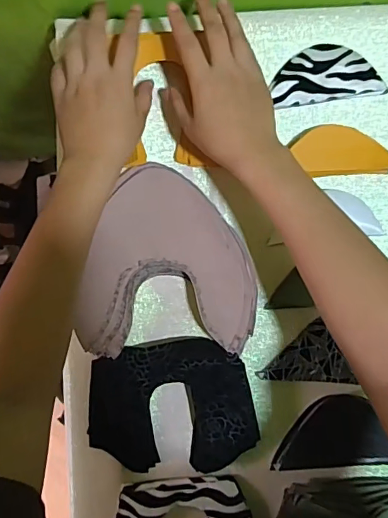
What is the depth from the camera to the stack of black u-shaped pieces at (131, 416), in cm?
46.9
